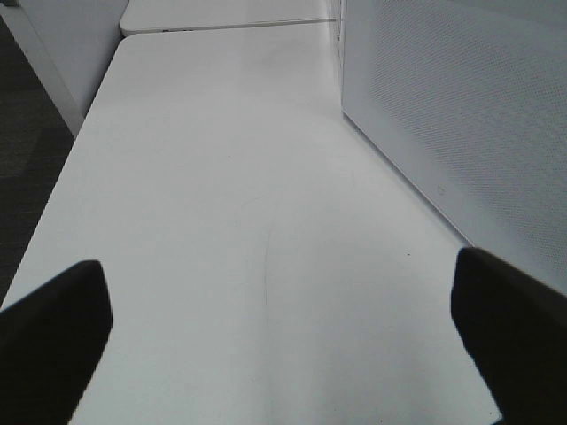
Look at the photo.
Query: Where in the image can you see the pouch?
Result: pouch not found
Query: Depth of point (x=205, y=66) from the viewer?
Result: 0.646 m
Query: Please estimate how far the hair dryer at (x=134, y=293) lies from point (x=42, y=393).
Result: not in the image
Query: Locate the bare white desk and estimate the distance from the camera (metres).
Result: (x=221, y=177), 0.497 m
